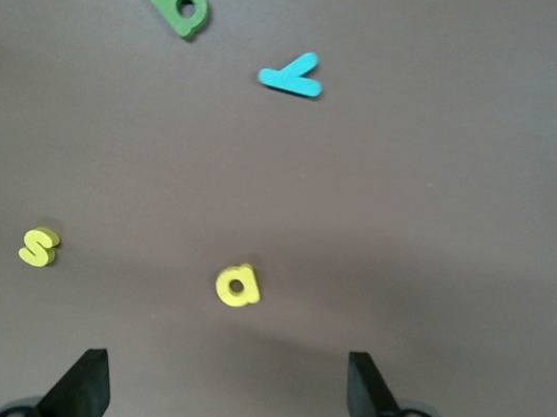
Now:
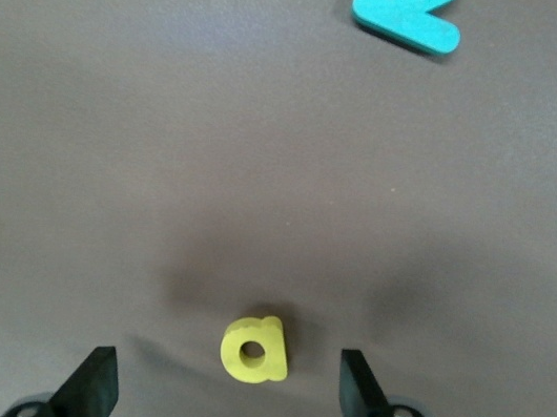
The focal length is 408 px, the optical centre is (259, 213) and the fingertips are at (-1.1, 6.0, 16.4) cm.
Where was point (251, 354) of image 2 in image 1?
[235, 288]
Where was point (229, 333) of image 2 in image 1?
[220, 276]
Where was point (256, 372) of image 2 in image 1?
[240, 299]
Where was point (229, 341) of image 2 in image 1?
[221, 282]
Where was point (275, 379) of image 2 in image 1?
[253, 302]
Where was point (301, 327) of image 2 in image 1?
[264, 268]
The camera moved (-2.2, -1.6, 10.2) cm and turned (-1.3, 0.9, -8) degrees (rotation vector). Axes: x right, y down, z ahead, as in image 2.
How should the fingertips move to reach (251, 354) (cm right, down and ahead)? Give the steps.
In image 1: (235, 288)
Lens distortion: small
With the camera's turn undone = (235, 288) rotated by (1.3, -0.9, 8) degrees = (219, 274)
Parallax in y = 274 - 354 = -80 px
Pixels from centre = 274 - 213 = 61 px
Depth = (focal length * move down - pixels from centre * move ahead) / parallax = (408 * (-1.6) - 61 * 10.2) / (-80) = (-652.8 - 622.2) / (-80) = -1275 / (-80) = 15.9 cm
Right of the camera = (x - centre x) * depth / focal length = (251 - 259) * 15.9 / 408 = -0.3 cm
Down from the camera = (y - centre y) * depth / focal length = (354 - 213) * 15.9 / 408 = 5.5 cm
From the fingertips = (right, down, depth) - fingertips = (-0.3, 5.5, 15.9) - (-1.1, 6.0, 16.4) = (0.8, -0.5, -0.5) cm
Would closing now pinch that exact spot? yes
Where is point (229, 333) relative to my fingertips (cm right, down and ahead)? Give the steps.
In image 1: (220, 276)
Lens distortion: small
With the camera's turn undone = (220, 276) rotated by (1.3, -0.9, 8) degrees = (206, 260)
Parallax in y = 260 - 333 = -73 px
Pixels from centre = 260 - 213 = 47 px
Depth = (focal length * move down - pixels from centre * move ahead) / parallax = (408 * (-1.6) - 47 * 10.2) / (-73) = (-652.8 - 479.4) / (-73) = -1132.2 / (-73) = 15.5 cm
Right of the camera = (x - centre x) * depth / focal length = (229 - 259) * 15.5 / 408 = -1.1 cm
Down from the camera = (y - centre y) * depth / focal length = (333 - 213) * 15.5 / 408 = 4.6 cm
From the fingertips = (right, down, depth) - fingertips = (-1.1, 4.6, 15.5) - (-1.1, 6.0, 16.4) = (0.0, -1.4, -0.9) cm
Would closing now pinch that exact spot? maybe
